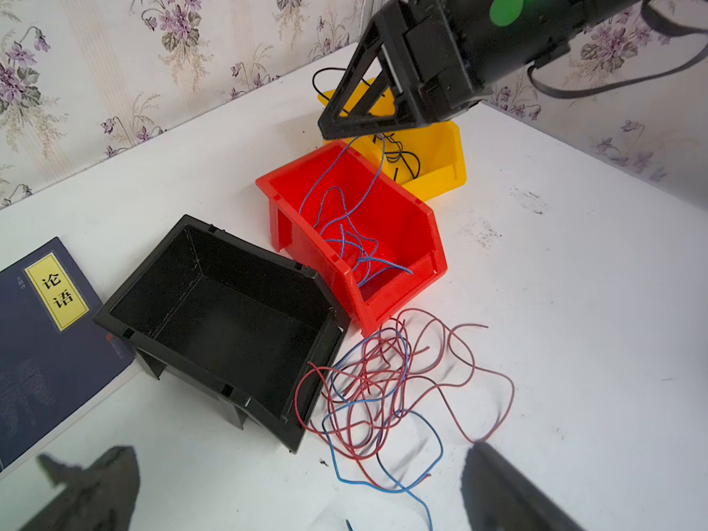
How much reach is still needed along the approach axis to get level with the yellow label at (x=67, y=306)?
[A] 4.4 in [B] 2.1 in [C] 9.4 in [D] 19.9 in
[C] 9.4 in
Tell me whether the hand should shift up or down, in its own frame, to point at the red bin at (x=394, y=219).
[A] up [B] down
[B] down
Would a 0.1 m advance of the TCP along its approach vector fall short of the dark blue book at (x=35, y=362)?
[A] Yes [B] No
[A] Yes
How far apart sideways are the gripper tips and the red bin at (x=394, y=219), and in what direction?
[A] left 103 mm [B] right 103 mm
[B] right 103 mm
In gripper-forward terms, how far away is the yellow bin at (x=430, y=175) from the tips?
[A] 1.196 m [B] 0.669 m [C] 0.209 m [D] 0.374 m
[D] 0.374 m
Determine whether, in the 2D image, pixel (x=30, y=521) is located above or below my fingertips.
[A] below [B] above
[A] below
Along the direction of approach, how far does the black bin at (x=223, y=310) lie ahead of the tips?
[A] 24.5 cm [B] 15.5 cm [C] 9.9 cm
[A] 24.5 cm
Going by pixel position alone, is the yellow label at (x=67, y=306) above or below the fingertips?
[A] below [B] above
[B] above
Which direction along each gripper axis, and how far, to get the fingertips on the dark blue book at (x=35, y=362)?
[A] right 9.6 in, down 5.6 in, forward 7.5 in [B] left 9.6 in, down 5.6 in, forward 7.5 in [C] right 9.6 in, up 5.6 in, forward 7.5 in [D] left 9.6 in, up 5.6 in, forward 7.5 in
[B] left 9.6 in, down 5.6 in, forward 7.5 in
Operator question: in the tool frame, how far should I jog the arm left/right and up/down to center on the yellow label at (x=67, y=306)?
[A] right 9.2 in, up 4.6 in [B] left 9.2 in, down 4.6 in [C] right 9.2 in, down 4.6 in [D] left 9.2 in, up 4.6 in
[B] left 9.2 in, down 4.6 in
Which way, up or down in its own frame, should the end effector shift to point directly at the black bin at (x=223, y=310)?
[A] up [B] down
[B] down
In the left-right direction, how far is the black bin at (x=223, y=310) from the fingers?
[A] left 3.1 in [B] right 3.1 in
[A] left 3.1 in
